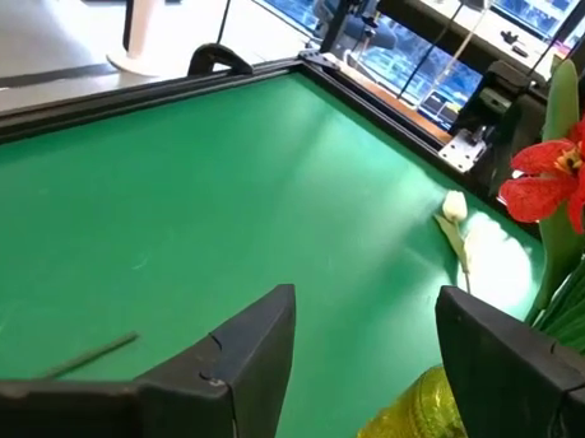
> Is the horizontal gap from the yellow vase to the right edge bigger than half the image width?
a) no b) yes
a
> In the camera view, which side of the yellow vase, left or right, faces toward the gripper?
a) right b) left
b
